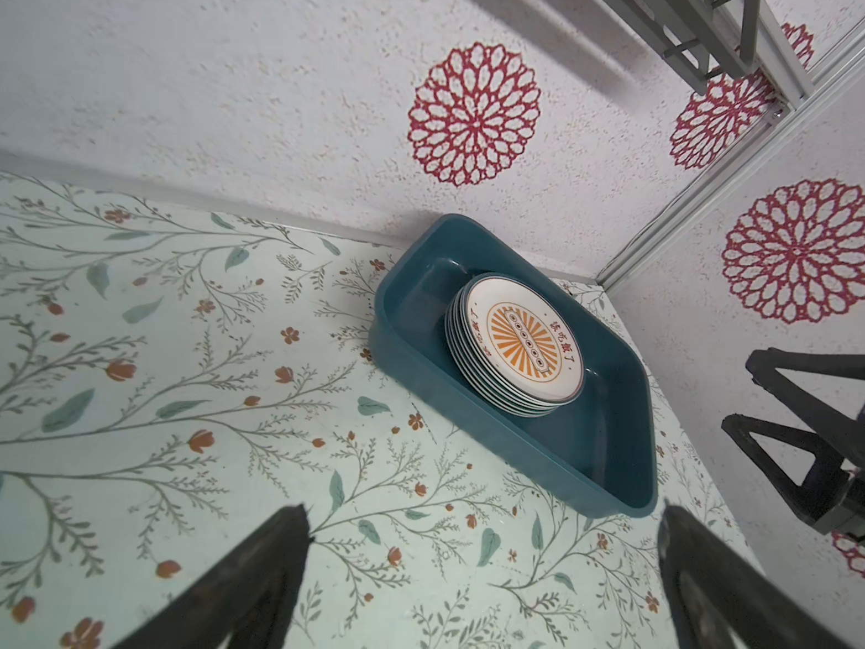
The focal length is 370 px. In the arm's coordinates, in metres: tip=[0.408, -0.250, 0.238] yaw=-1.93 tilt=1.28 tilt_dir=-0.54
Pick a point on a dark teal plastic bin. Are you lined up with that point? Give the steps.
Dark teal plastic bin: at (585, 451)
Where the gripper would land, going straight down: (289, 631)
Offset right in the image ≈ 0.293 m
Offset up in the image ≈ 0.177 m
Image right, in the arm's axes = (cos(yaw), sin(yaw)) = (cos(-1.93), sin(-1.93)) = (-0.352, -0.936)
Image up, in the arm's axes = (-sin(yaw), cos(yaw)) = (0.936, -0.352)
Move = offset right * image right + offset up * image up = 0.293 * (-0.352, -0.936) + 0.177 * (0.936, -0.352) = (0.063, -0.337) m
Goal = tip + move = (0.408, -0.250) + (0.063, -0.337) = (0.471, -0.587) m
Length of the move = sqrt(0.063^2 + (-0.337)^2) = 0.343 m
Lined up (within 0.02 m)? 0.343 >= 0.02, so no
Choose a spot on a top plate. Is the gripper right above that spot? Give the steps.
Top plate: at (522, 334)
Where the gripper would land, going straight down: (289, 631)
Offset right in the image ≈ 0.173 m
Offset up in the image ≈ 0.274 m
Image right, in the arm's axes = (cos(yaw), sin(yaw)) = (cos(-1.93), sin(-1.93)) = (-0.352, -0.936)
Image up, in the arm's axes = (-sin(yaw), cos(yaw)) = (0.936, -0.352)
Move = offset right * image right + offset up * image up = 0.173 * (-0.352, -0.936) + 0.274 * (0.936, -0.352) = (0.196, -0.258) m
Goal = tip + move = (0.408, -0.250) + (0.196, -0.258) = (0.604, -0.508) m
Length of the move = sqrt(0.196^2 + (-0.258)^2) = 0.324 m
Lined up (within 0.02 m)? 0.324 >= 0.02, so no
